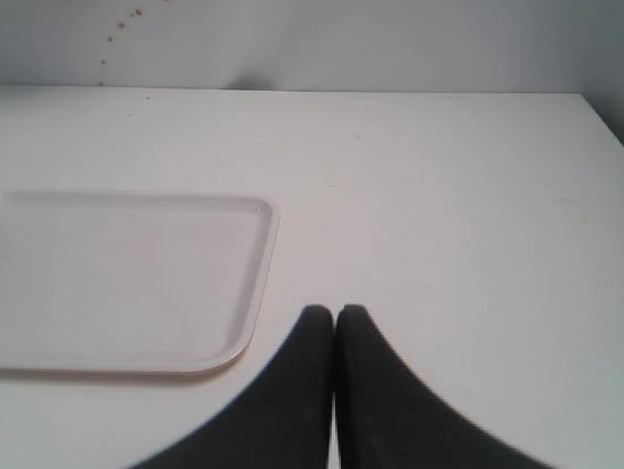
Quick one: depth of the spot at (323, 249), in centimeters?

44.6 centimeters or so.

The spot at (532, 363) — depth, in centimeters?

It's roughly 34.6 centimeters from the lens.

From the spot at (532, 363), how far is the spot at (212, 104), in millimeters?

That's roughly 498 millimeters.

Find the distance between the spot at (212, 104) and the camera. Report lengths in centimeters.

That's 69.6 centimeters.

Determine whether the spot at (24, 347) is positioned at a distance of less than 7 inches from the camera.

no

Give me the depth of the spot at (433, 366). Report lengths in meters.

Around 0.345 meters.

